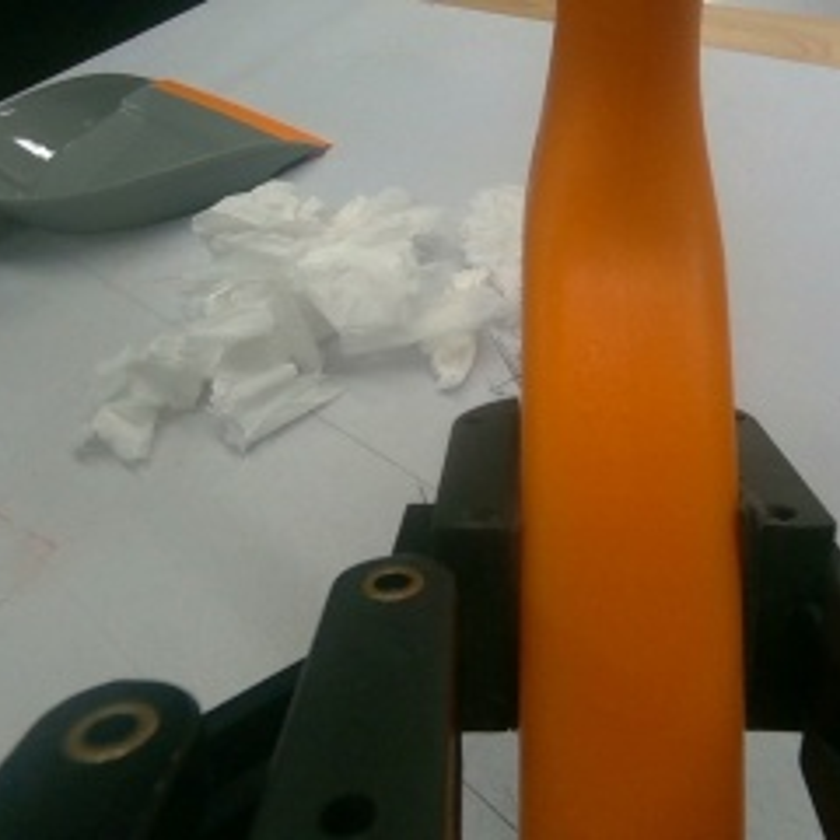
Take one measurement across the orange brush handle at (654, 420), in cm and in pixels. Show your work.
Physical span: about 2.2 cm
Opposite edges: (526, 420), (733, 420)
Apparent span = 733 - 526 = 207 px
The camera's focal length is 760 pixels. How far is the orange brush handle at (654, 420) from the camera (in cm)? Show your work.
Depth = focal length * physical span / apparent span = 760 * 2.2 / 207 = 8.1 cm
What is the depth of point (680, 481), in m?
0.08
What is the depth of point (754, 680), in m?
0.08
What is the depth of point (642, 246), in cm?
8.4
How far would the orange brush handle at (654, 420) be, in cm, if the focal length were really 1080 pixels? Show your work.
Depth = focal length * physical span / apparent span = 1080 * 2.2 / 207 = 11.5 cm
